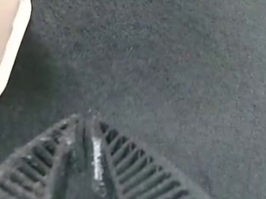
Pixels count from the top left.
> Tell me: point (x=14, y=144) or point (x=98, y=47), which is nearer the camera?
Point (x=14, y=144) is the nearer one.
> i need the depth for point (x=258, y=74)
Use centimeters.
26.9 centimeters.
> Camera distance of point (x=158, y=98)? Use centimeters.
It's roughly 23.6 centimeters from the lens.
> I want to know how far point (x=7, y=135) is from the camera. Use centimeters.
The camera is 19.9 centimeters from point (x=7, y=135).
> Is point (x=147, y=7) or point (x=36, y=128) the nearer one?
Point (x=36, y=128) is in front.
> Next, the distance between point (x=158, y=98) and point (x=147, y=7). Use centimeters.
They're about 6.4 centimeters apart.
> Let me check the distance from point (x=7, y=135) to point (x=14, y=144). Use centimeters.
I'd say 0.6 centimeters.
> Point (x=98, y=47) from point (x=36, y=128), distance? Use centimeters.
About 6.2 centimeters apart.
